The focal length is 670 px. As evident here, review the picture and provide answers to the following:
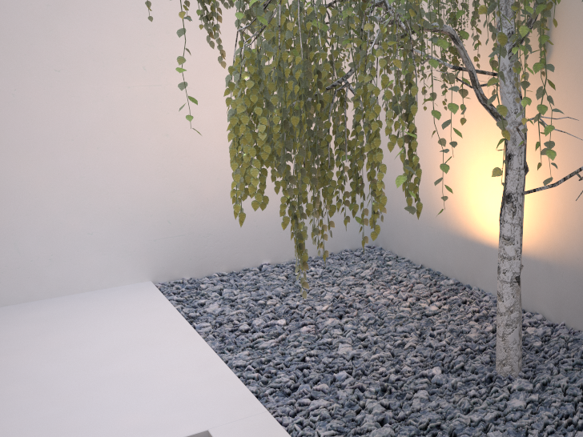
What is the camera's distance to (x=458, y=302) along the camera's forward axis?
11.9 feet

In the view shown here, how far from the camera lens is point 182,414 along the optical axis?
2700 millimetres

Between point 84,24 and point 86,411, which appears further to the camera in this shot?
point 84,24

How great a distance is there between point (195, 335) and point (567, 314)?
1792mm

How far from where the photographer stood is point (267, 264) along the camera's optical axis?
4.78m

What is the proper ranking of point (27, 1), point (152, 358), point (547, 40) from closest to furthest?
point (547, 40)
point (152, 358)
point (27, 1)

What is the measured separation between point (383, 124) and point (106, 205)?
1.69 metres

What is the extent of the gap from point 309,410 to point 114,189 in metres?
2.25

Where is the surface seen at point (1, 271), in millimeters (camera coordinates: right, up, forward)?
(-1469, -311, 4316)

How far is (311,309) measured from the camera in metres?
3.82

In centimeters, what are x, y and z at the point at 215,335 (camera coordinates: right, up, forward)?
(-36, -58, 359)

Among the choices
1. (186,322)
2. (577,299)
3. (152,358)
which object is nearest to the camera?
(577,299)

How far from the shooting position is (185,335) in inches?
139

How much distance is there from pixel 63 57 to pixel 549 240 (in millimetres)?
2752

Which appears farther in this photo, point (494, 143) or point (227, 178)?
point (227, 178)

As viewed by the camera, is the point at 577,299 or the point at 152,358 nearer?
the point at 577,299

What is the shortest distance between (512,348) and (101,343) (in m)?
1.96

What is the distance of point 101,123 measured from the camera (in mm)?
4356

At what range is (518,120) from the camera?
2.45 meters

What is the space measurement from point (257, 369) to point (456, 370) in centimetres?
86

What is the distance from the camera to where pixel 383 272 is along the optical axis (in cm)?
439

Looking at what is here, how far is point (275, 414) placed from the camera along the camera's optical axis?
2.61 metres

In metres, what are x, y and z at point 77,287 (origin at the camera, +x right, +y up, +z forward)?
(-1.16, -0.41, 4.45)
